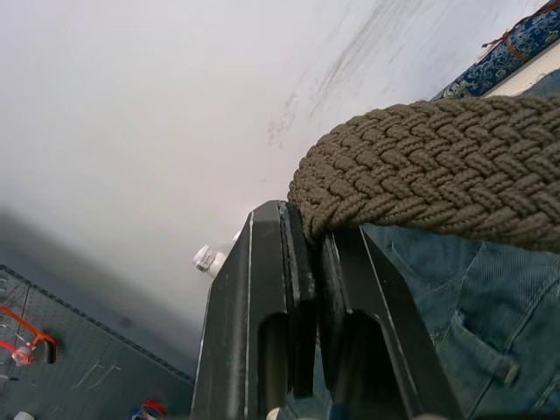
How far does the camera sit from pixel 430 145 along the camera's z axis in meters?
0.070

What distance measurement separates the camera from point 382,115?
79 millimetres

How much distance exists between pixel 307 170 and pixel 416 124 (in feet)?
0.086

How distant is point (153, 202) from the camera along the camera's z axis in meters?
0.875

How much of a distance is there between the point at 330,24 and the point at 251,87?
0.195 metres

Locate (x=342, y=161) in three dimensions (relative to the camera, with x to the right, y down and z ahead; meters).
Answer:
(0.014, -0.009, 0.075)

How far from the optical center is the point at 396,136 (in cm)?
7.3

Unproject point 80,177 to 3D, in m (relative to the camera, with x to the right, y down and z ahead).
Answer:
(-0.522, -0.068, 0.880)

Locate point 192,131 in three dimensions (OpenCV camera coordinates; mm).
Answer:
(-198, -165, 777)

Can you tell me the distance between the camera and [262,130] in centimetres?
74.3

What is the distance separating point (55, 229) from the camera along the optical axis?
990 millimetres

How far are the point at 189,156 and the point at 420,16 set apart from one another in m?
0.550

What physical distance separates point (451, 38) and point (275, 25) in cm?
31.3

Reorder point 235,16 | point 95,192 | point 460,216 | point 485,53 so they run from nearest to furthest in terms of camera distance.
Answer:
point 460,216
point 485,53
point 235,16
point 95,192

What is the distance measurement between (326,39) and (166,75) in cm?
34.9

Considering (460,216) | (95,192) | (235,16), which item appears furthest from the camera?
(95,192)

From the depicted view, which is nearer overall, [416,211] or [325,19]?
[416,211]

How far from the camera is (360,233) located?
7.3 cm

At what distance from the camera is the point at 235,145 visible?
0.772m

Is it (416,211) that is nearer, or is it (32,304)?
(416,211)

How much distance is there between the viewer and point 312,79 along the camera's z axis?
667 millimetres

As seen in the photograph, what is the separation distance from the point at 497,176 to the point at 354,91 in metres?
0.637

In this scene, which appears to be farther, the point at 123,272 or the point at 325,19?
the point at 123,272
